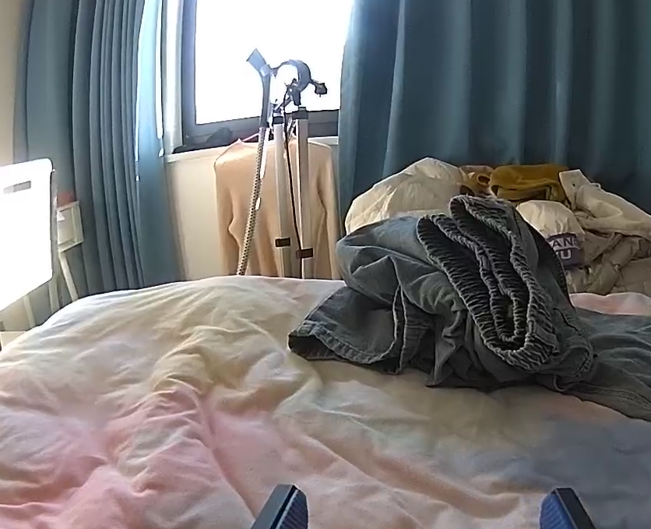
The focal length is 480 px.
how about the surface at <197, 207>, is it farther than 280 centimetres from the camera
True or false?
False.

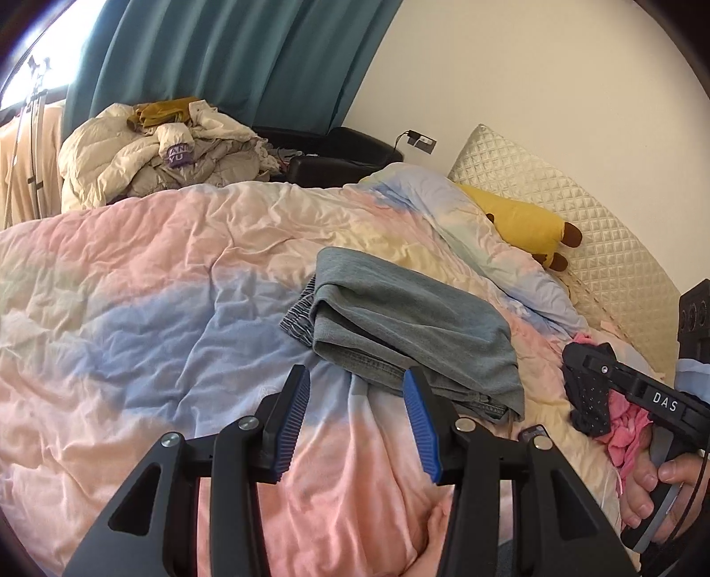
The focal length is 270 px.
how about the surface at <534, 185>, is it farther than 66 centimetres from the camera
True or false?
True.

